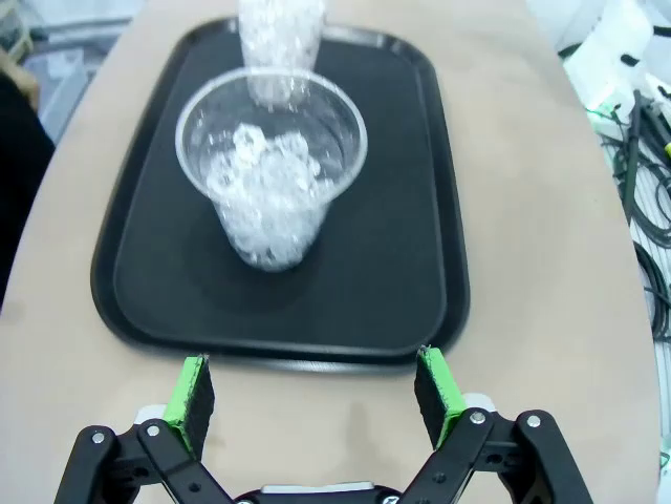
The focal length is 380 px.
What's the depth of the spot at (120,22) in this frame? No need to be exact. 1488 millimeters, roughly.
How much distance separates the camera from the taller cup located at (277,42)? No need to be exact. The depth is 244 millimeters.
Please tell me the depth of the shorter cup located at (271,179) as seen from the camera. No need to be exact. That's 208 millimeters.
Between the spot at (538,57) and the spot at (111,412), which is at greater depth? The spot at (538,57) is the farther one.
Measure the spot at (279,108) to the shorter cup located at (271,179), straight line. No need to be exact. It comes to 42 millimeters.
depth of the spot at (569,128)
No need to be exact. That's 364 millimeters.
Distance of the spot at (279,108) from camera < 100 millimeters? Yes or no? No
Estimate how far from the lens the spot at (223,348) is. No need to be exact. The depth is 229 millimeters.
